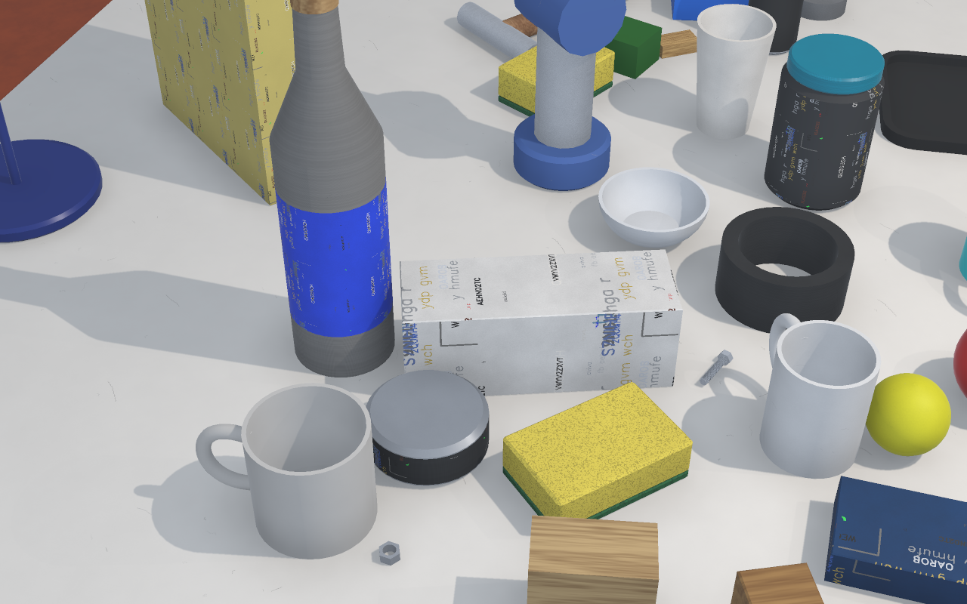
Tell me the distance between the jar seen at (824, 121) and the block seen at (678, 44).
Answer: 29.0 cm
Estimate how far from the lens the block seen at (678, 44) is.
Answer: 133.3 cm
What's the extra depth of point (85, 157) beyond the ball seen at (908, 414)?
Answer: 29.1 cm
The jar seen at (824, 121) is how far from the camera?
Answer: 107.8 cm
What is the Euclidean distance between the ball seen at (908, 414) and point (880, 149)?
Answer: 39.8 cm
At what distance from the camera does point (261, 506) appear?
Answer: 83.9 cm
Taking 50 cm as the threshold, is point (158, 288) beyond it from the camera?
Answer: Yes
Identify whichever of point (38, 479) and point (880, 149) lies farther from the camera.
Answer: Point (880, 149)
